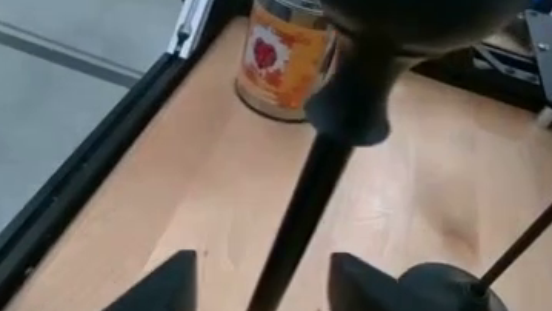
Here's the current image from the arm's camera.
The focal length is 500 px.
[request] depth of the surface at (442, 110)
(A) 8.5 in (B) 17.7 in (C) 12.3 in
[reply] B
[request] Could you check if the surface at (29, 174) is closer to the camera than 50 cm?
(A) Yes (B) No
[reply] B
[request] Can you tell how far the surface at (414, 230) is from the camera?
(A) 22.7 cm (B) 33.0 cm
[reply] B
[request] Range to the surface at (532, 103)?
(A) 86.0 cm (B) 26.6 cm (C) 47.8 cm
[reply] C
